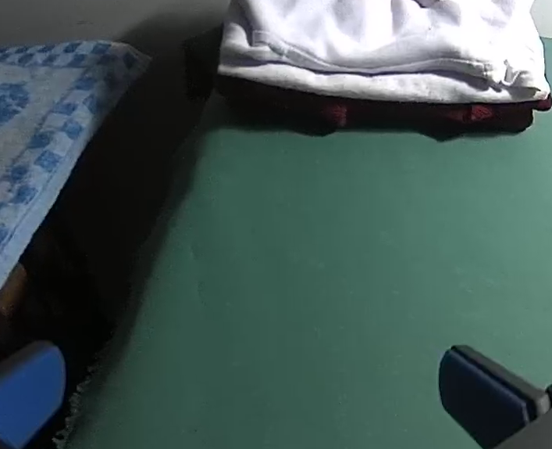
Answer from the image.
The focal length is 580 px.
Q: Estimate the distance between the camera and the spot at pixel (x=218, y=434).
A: 29 cm
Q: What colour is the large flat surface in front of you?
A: The surface is green.
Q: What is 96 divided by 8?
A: It's 12.
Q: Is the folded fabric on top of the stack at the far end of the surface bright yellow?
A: No, it's white.
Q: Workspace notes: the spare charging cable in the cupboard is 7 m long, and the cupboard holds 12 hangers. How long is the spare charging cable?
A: The spare charging cable is 7 m long.
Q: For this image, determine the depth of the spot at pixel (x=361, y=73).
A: 43 cm
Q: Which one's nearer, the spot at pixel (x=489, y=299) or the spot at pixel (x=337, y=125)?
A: The spot at pixel (x=489, y=299)
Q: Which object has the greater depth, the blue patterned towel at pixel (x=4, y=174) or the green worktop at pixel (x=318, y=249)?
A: The blue patterned towel
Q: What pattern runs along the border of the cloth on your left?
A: Blue and white checks.
